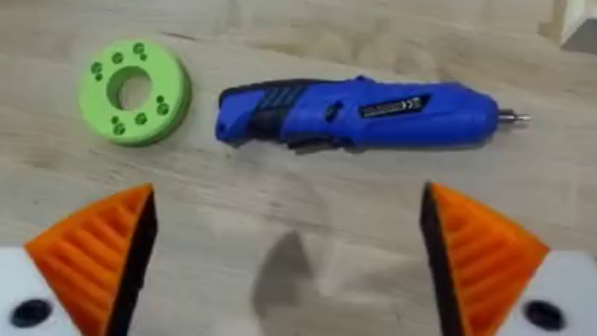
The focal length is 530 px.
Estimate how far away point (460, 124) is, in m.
0.372
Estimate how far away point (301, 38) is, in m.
0.440
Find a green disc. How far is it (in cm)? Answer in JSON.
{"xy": [139, 126], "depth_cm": 42.2}
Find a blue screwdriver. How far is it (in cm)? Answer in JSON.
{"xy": [359, 113], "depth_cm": 37.8}
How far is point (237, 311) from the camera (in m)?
0.404
